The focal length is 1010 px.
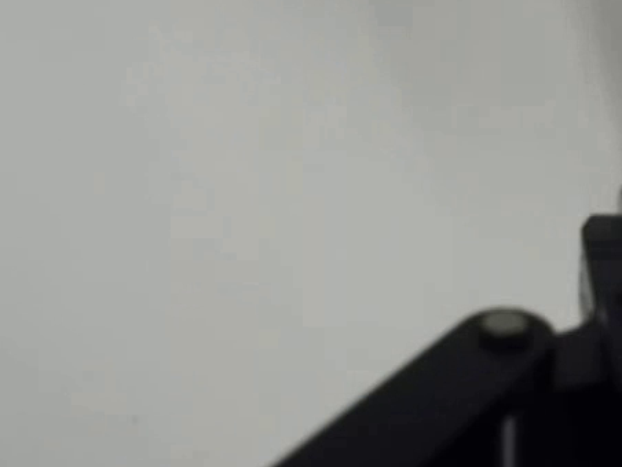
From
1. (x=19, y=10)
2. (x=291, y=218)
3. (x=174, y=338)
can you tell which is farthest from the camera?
(x=174, y=338)

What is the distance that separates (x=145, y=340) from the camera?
0.45 metres

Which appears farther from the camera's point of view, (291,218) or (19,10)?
(291,218)

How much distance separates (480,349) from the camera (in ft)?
0.38

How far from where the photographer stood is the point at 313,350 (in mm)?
407

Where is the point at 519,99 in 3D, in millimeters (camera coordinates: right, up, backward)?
(56, 36, -267)

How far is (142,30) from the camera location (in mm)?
302

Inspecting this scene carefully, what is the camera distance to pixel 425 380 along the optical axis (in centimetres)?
11.2

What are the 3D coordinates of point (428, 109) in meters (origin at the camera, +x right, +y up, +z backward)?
(0.033, 0.035, -0.283)

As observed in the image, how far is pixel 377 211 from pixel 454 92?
0.207 feet

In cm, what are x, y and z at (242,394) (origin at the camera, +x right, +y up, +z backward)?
(-2.7, -6.8, -45.6)

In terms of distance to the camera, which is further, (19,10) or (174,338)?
(174,338)

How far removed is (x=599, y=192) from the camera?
282 millimetres

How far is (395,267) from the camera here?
0.35m

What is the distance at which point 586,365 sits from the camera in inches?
4.76

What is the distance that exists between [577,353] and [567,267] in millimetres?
196

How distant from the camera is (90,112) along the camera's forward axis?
34.1 centimetres

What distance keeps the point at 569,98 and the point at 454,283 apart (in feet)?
0.32

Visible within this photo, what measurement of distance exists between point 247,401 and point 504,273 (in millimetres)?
170

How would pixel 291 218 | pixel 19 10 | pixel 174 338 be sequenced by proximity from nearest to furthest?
pixel 19 10
pixel 291 218
pixel 174 338

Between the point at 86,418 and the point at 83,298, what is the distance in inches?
4.40

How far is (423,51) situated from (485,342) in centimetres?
16.3
